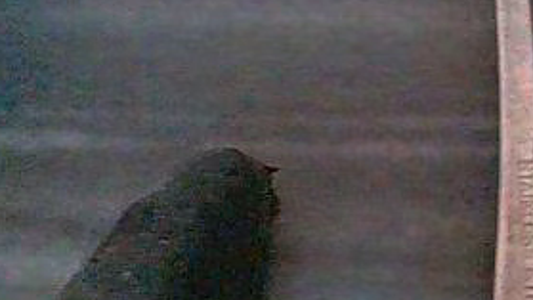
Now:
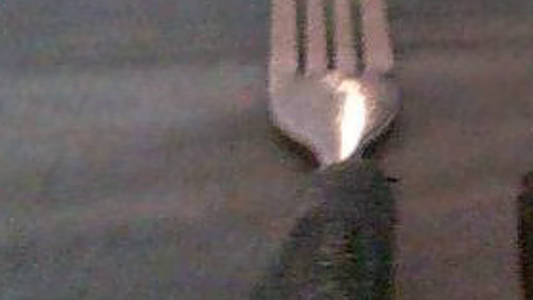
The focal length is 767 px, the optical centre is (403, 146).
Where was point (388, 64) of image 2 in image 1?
moved
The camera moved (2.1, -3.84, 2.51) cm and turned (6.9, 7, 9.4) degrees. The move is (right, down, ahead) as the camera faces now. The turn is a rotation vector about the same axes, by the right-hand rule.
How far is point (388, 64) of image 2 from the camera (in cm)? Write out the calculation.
Match in image 1: it moved, so can't triangulate
Depth ≈ 13.9 cm
